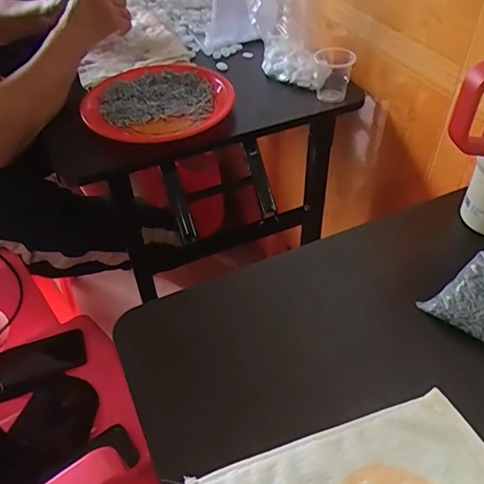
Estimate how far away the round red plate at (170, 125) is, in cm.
75.7
